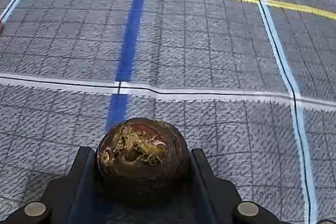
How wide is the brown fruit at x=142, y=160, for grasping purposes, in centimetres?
Roughly 3.6 centimeters
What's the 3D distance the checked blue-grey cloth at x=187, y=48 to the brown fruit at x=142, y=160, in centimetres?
Roughly 9.5 centimeters
